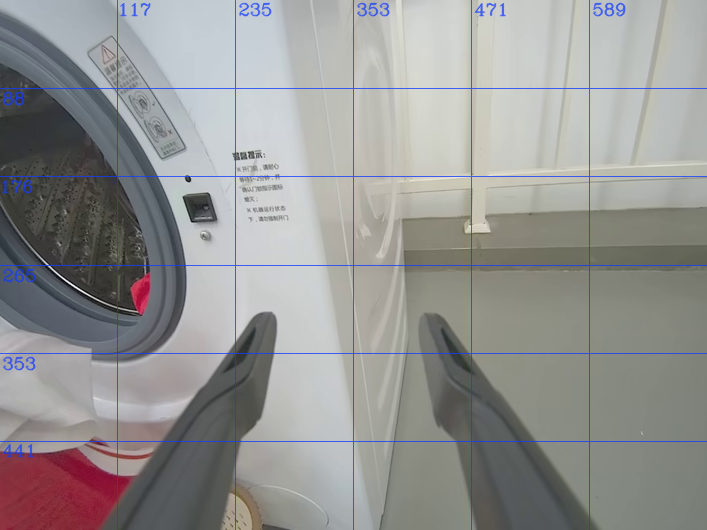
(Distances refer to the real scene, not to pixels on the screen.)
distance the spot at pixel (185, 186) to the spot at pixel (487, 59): 38.5 inches
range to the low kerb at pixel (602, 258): 40.1 inches
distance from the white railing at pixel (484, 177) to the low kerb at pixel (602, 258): 15.6 inches
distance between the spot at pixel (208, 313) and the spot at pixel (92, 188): 20.6 inches
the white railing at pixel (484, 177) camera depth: 44.8 inches
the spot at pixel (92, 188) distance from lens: 26.0 inches
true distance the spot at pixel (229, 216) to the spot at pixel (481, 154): 39.3 inches
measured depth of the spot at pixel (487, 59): 38.9 inches
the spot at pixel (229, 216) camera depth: 10.8 inches
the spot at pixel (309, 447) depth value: 14.1 inches
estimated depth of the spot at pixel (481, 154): 43.6 inches
